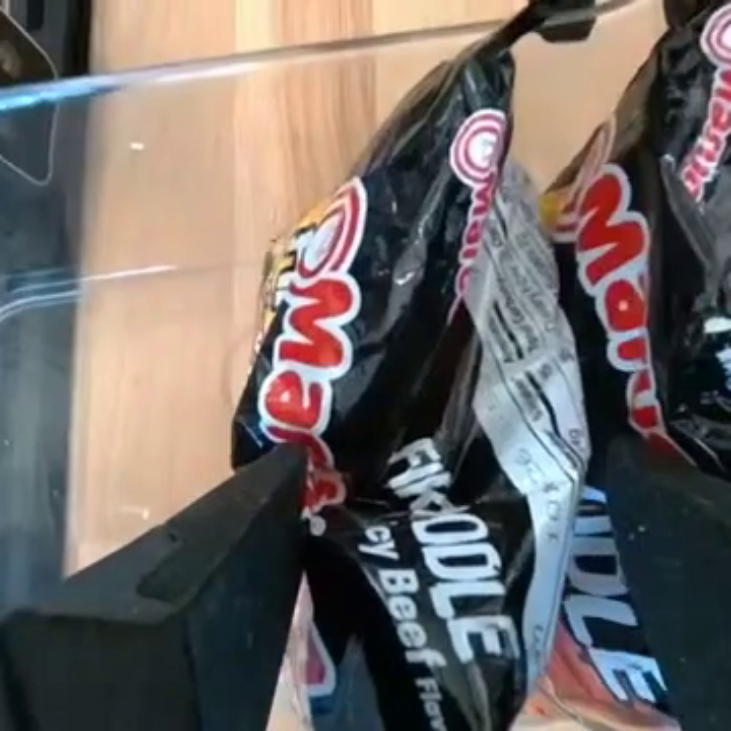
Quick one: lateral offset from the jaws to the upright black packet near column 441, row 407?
Left 3 millimeters
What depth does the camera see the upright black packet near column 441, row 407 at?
99 millimeters
